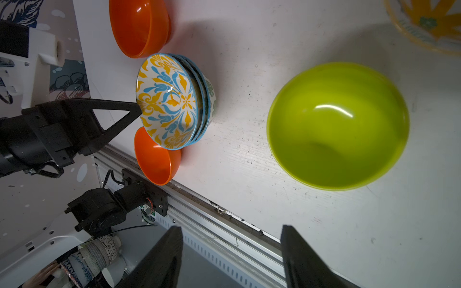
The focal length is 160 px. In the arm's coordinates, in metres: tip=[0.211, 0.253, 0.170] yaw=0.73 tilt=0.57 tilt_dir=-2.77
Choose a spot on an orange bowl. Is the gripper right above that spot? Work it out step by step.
Orange bowl: pixel (159, 161)
Going straight down, the gripper lands at: (279, 169)
Offset right in the image ~ -0.258 m
Offset up in the image ~ -0.055 m, after correcting for the viewing angle (in raw pixels, the point is above the landing spot)
Image right, in the arm's axes = (cos(yaw), sin(yaw)) = (cos(0.73), sin(0.73)) = (0.745, 0.667)
Image up, in the arm's axes = (-sin(yaw), cos(yaw)) = (-0.667, 0.745)
Move = offset right * image right + offset up * image up = -0.258 * (0.745, 0.667) + (-0.055) * (-0.667, 0.745) = (-0.156, -0.213) m
Target = tip + move = (0.211, 0.253) + (-0.156, -0.213) = (0.055, 0.040) m
Length of the move = sqrt((-0.156)**2 + (-0.213)**2) = 0.264 m
Lined up (within 0.02 m)? 0.264 >= 0.02, so no
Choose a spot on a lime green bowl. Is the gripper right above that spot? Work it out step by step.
Lime green bowl: pixel (338, 121)
Going straight down, the gripper lands at: (279, 169)
Offset right in the image ~ 0.048 m
Offset up in the image ~ 0.047 m
Image right, in the arm's axes = (cos(yaw), sin(yaw)) = (cos(0.73), sin(0.73)) = (0.745, 0.667)
Image up, in the arm's axes = (-sin(yaw), cos(yaw)) = (-0.667, 0.745)
Move = offset right * image right + offset up * image up = 0.048 * (0.745, 0.667) + 0.047 * (-0.667, 0.745) = (0.004, 0.067) m
Target = tip + move = (0.211, 0.253) + (0.004, 0.067) = (0.215, 0.320) m
Length of the move = sqrt(0.004**2 + 0.067**2) = 0.067 m
Lined up (within 0.02 m)? 0.067 >= 0.02, so no
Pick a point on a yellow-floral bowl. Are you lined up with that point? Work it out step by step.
Yellow-floral bowl: pixel (167, 95)
Going straight down, the gripper lands at: (279, 169)
Offset right in the image ~ -0.184 m
Offset up in the image ~ 0.072 m
Image right, in the arm's axes = (cos(yaw), sin(yaw)) = (cos(0.73), sin(0.73)) = (0.745, 0.667)
Image up, in the arm's axes = (-sin(yaw), cos(yaw)) = (-0.667, 0.745)
Move = offset right * image right + offset up * image up = -0.184 * (0.745, 0.667) + 0.072 * (-0.667, 0.745) = (-0.185, -0.069) m
Target = tip + move = (0.211, 0.253) + (-0.185, -0.069) = (0.026, 0.184) m
Length of the move = sqrt((-0.185)**2 + (-0.069)**2) = 0.197 m
Lined up (within 0.02 m)? 0.197 >= 0.02, so no
